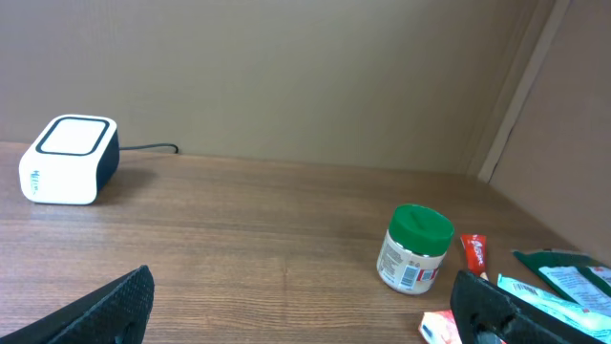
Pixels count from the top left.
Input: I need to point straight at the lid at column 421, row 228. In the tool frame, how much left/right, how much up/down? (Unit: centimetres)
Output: right: 12.7 / down: 12.4
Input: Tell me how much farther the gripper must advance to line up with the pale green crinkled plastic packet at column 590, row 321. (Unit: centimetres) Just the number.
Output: 16.3
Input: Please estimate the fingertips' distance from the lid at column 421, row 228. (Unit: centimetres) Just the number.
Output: 27.3
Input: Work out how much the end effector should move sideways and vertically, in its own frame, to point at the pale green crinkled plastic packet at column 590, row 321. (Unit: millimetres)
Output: right: 307 / down: 212
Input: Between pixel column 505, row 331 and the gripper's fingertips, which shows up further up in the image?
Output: the gripper's fingertips
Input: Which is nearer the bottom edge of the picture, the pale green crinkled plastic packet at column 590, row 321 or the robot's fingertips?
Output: the pale green crinkled plastic packet at column 590, row 321
